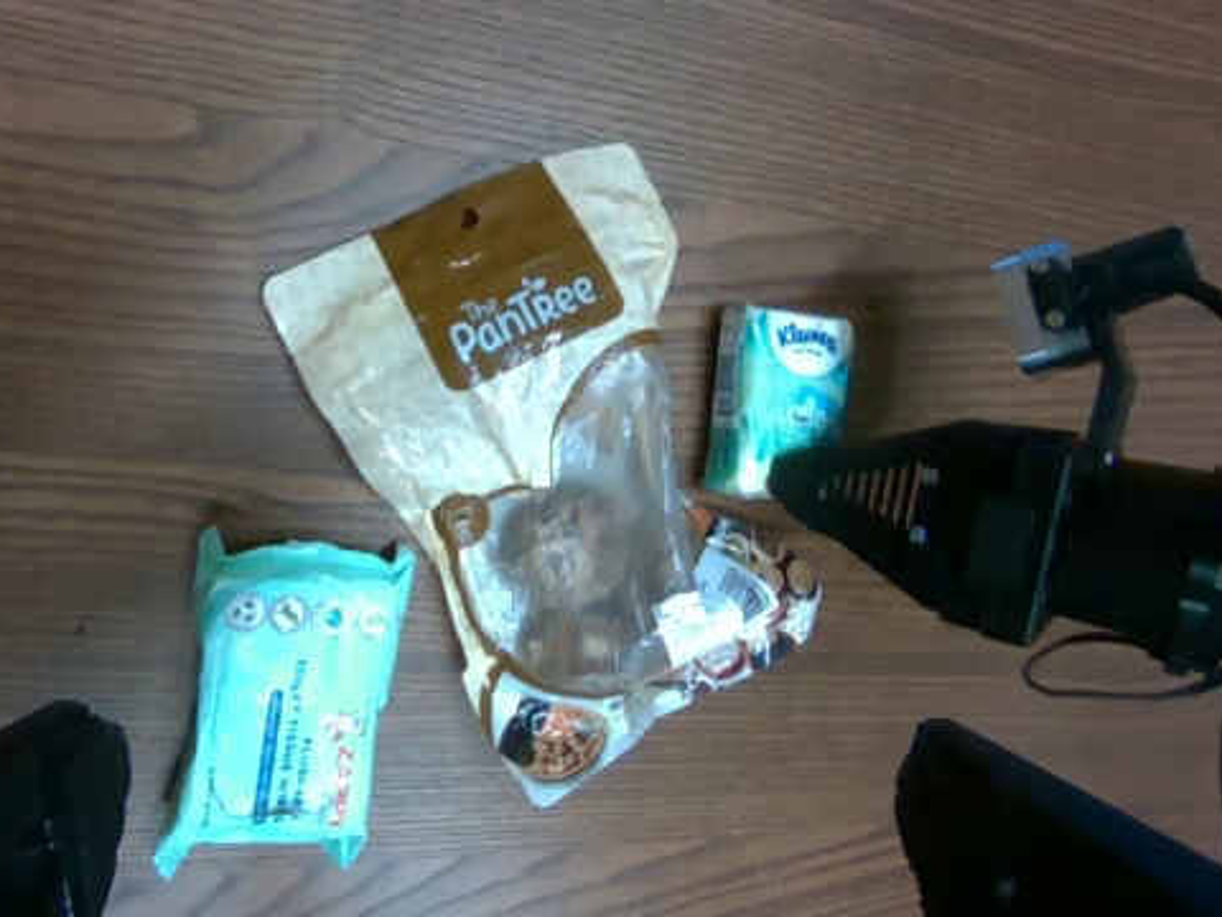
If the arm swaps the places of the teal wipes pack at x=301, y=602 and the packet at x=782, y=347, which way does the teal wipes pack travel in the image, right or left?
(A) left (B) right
B
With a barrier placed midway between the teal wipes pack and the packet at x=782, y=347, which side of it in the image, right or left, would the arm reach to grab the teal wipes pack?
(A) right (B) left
B
